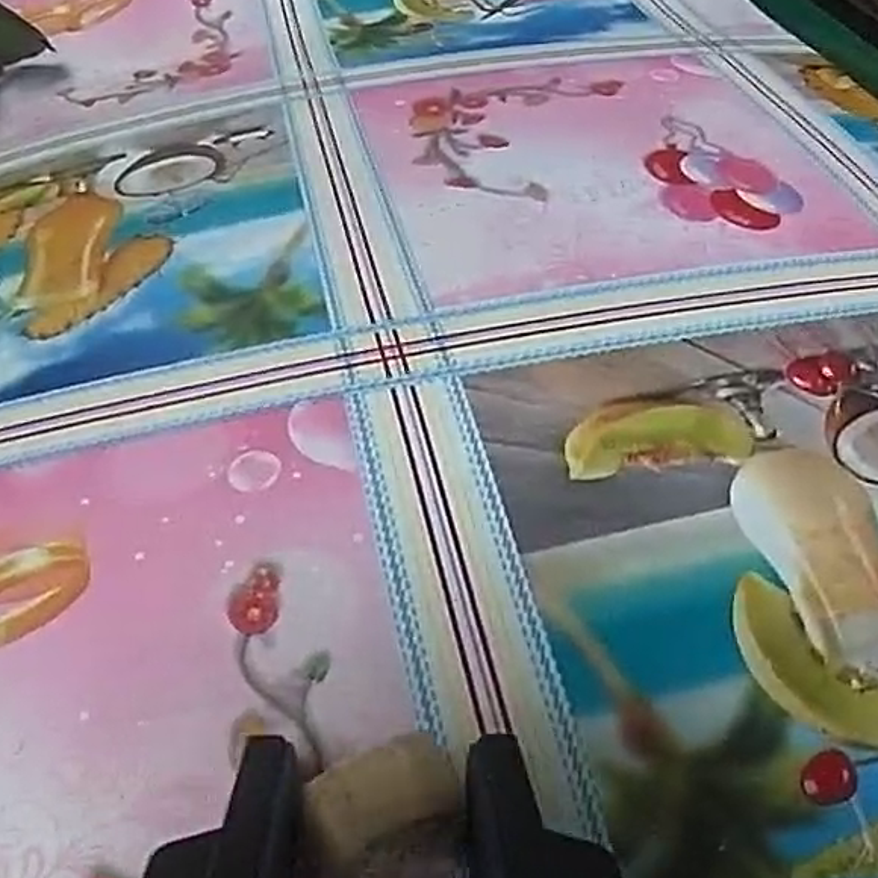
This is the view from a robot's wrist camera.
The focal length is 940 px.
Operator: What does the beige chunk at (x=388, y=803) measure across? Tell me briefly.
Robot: The width across the beige chunk at (x=388, y=803) works out to 2.0 cm.
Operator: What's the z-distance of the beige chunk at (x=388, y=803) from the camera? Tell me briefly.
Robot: The distance between the lens and the beige chunk at (x=388, y=803) is 11.2 cm.
